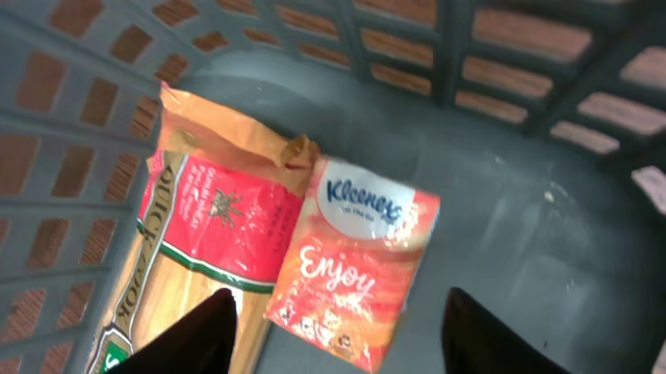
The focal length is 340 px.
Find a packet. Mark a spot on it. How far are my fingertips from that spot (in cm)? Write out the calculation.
Where the fingertips would meet: at (331, 307), depth ≈ 9.5 cm
Packet: at (368, 217), depth ≈ 14.1 cm
Ahead = object depth - fingertip depth = 14.1 - 9.5 = 4.6 cm
Right of the fingertips ≈ 1.5 cm
Down from the fingertips ≈ -2.1 cm
Distance = sqrt(ahead^2 + right^2 + down^2) = sqrt(4.6^2 + 1.5^2 + (-2.1)^2) = 5.3 cm
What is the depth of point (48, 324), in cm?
17.5
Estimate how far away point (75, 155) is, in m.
0.156
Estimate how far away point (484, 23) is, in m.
0.092
